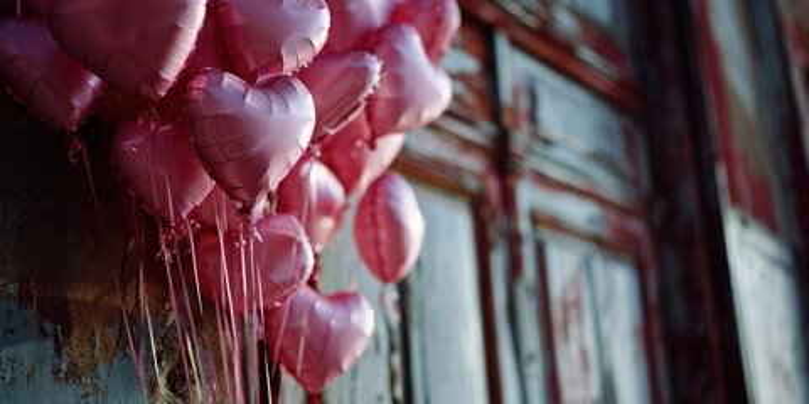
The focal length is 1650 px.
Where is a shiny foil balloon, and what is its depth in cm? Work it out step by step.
Pixel: (248, 130)
Endpoints: (198, 76), (287, 172)
Span in the image = sqrt((287 - 198)**2 + (172 - 76)**2) = 131 px
True span ~ 38.0 cm
Distance = focal length * true span / span in the image = 1650 * 38.0 / 131 = 478.6 cm
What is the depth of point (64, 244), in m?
5.405
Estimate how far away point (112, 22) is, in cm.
473.9
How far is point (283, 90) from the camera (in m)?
4.899
